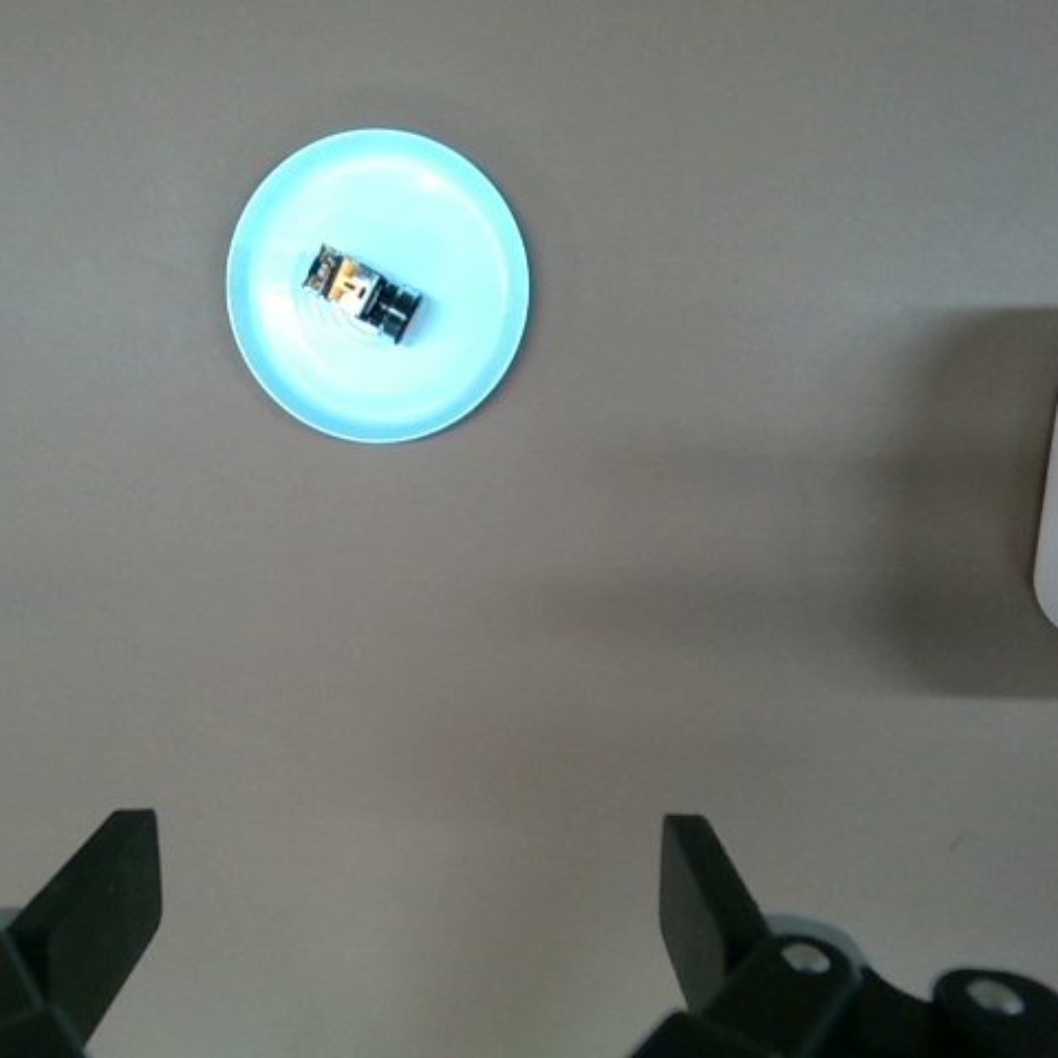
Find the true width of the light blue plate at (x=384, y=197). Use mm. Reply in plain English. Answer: From the image, the width of the light blue plate at (x=384, y=197) is estimated at 183 millimeters.
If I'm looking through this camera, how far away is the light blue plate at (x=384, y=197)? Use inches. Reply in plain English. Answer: The estimated depth of the light blue plate at (x=384, y=197) from the camera is 20.3 inches.
